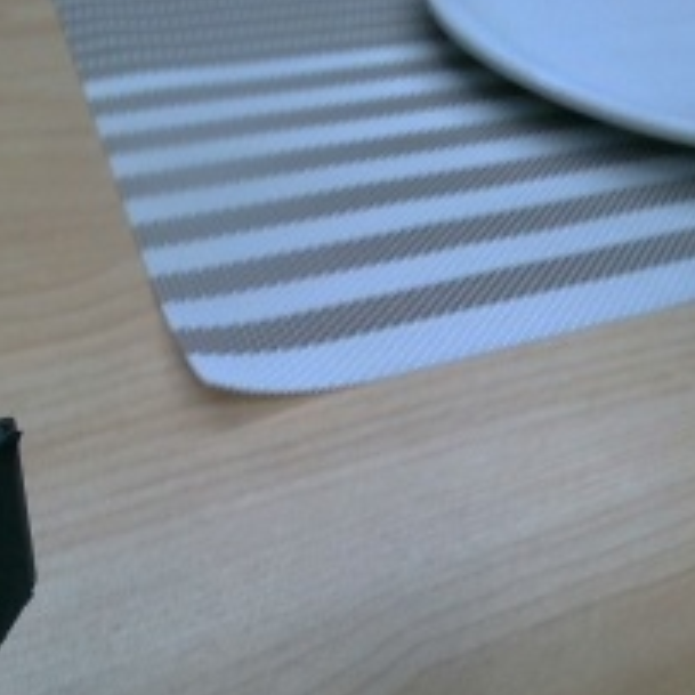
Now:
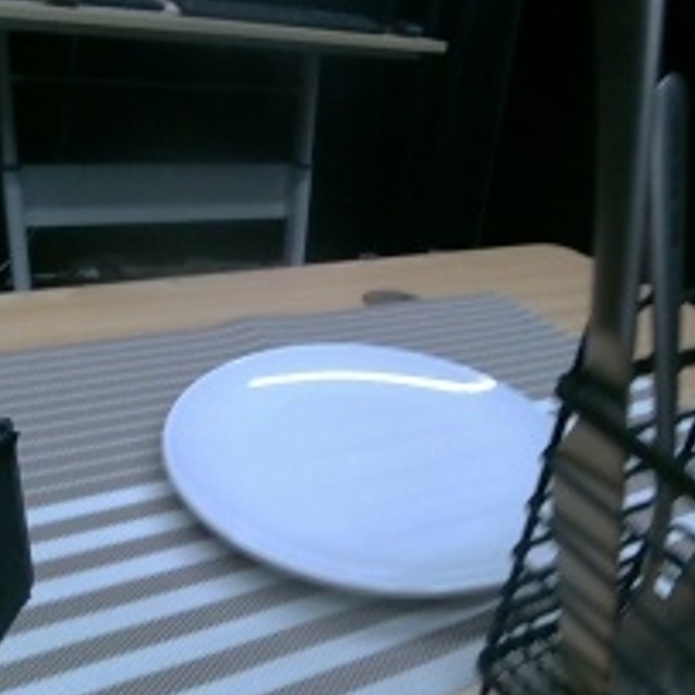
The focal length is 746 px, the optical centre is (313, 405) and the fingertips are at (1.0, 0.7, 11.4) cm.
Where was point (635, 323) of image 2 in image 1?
out of view
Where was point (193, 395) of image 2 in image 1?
out of view
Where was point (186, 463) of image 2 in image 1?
[472, 16]
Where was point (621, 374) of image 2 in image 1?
out of view
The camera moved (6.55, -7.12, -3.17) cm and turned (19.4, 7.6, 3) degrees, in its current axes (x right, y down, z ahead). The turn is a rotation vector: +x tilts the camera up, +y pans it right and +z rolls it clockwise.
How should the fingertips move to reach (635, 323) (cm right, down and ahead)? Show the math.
Match in image 1: out of view, so can't triangulate
Depth by eye ~ 17.4 cm
Right of the camera = (x - centre x) * depth / focal length = (635 - 313) * 17.4 / 746 = 7.5 cm
Down from the camera = (y - centre y) * depth / focal length = (323 - 405) * 17.4 / 746 = -1.9 cm
Offset = (right, down, depth) - fingertips = (7.5, -1.9, 17.4) - (1.0, 0.7, 11.4) = (6.5, -2.6, 6.0) cm
If I closed now, would that point be between the fingertips? no
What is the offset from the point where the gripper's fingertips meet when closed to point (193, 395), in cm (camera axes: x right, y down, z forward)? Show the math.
Match in image 1: out of view, so can't triangulate
Depth by eye ~ 37.4 cm
Right of the camera = (x - centre x) * depth / focal length = (193 - 313) * 37.4 / 746 = -6.0 cm
Down from the camera = (y - centre y) * depth / focal length = (395 - 405) * 37.4 / 746 = -0.5 cm
Offset = (right, down, depth) - fingertips = (-6.0, -0.5, 37.4) - (1.0, 0.7, 11.4) = (-7.0, -1.2, 26.0) cm
If I closed now, would that point be between the fingertips? no
